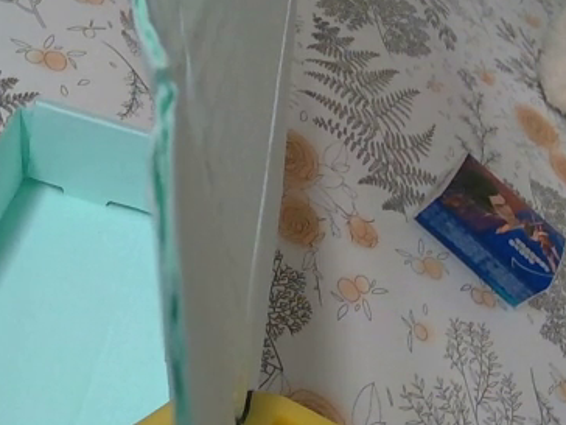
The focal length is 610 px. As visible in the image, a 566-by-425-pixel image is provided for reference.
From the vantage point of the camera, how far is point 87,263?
0.233 metres

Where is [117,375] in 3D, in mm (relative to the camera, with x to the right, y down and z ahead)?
(-59, 58, 214)

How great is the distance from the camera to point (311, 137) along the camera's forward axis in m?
0.349

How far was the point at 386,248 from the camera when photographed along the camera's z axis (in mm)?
329

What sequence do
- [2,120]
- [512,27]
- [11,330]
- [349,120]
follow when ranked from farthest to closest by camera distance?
[512,27] → [349,120] → [2,120] → [11,330]

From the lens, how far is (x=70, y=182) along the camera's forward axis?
0.240 meters

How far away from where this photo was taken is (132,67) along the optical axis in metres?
0.313

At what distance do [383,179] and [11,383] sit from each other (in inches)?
9.16

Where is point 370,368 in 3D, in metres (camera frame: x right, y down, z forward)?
(0.039, 0.071, 0.284)

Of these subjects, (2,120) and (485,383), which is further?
(485,383)

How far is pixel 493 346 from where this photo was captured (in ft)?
1.077

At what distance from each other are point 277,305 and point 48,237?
10.5 cm

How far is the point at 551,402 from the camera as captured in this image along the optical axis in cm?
32.6

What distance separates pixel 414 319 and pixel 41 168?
0.632 ft

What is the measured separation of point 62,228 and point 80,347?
0.166 feet

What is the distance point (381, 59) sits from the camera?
426mm

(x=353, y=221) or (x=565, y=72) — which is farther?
(x=565, y=72)

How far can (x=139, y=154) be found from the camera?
0.752 ft

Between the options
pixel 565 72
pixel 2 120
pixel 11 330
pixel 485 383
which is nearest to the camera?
pixel 11 330

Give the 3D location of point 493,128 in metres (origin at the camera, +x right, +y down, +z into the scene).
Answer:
(0.149, -0.060, 0.446)

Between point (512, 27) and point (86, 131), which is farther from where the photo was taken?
point (512, 27)

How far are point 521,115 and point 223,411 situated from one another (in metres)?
0.459

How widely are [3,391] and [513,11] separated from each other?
1.782 ft
